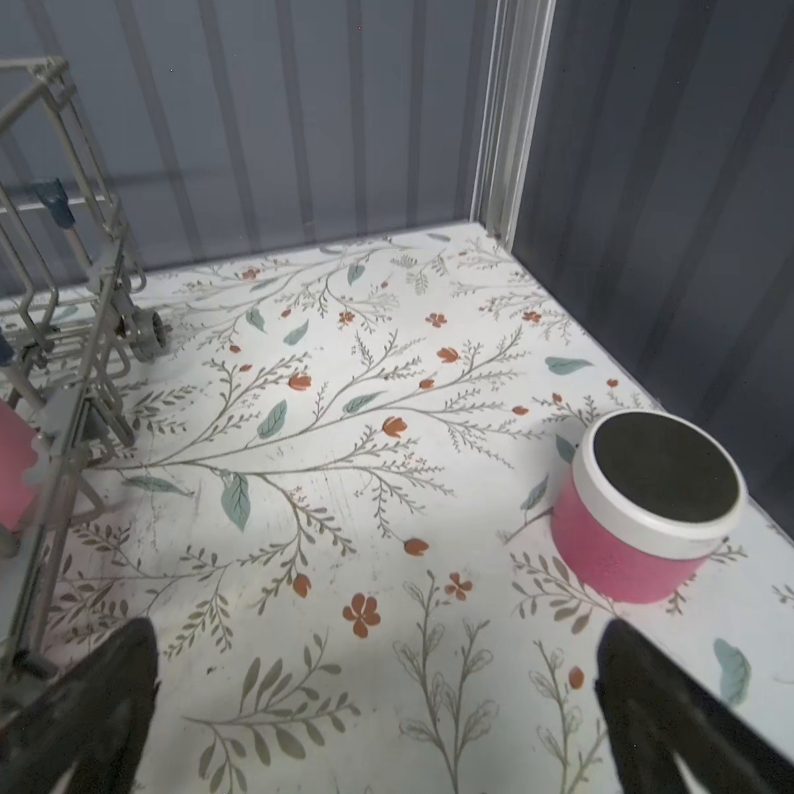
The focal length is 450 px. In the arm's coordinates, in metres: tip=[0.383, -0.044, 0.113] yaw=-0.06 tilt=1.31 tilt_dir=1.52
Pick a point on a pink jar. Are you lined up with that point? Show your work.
Pink jar: pixel (650, 503)
Going straight down, the gripper lands at: (376, 759)
Offset right in the image ≈ 0.106 m
Offset up in the image ≈ 0.061 m
Image right, in the arm's axes = (cos(yaw), sin(yaw)) = (cos(-0.06), sin(-0.06)) = (0.998, -0.060)
Image up, in the arm's axes = (-sin(yaw), cos(yaw)) = (0.060, 0.998)
Move = offset right × image right + offset up × image up = 0.106 × (0.998, -0.060) + 0.061 × (0.060, 0.998) = (0.109, 0.055) m
Target = tip + move = (0.383, -0.044) + (0.109, 0.055) = (0.492, 0.011) m
Length of the move = √(0.109² + 0.055²) = 0.122 m
Lined up (within 0.02 m)? 0.122 ≥ 0.02, so no
